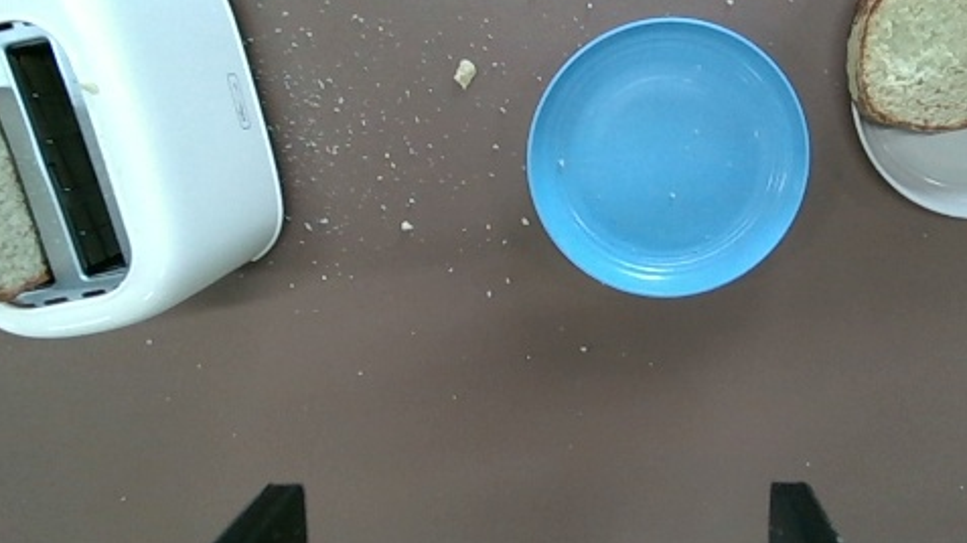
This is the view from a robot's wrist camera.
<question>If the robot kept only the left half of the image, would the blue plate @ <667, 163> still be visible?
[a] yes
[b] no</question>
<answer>b</answer>
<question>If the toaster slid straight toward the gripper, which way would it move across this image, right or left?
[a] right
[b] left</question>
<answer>a</answer>
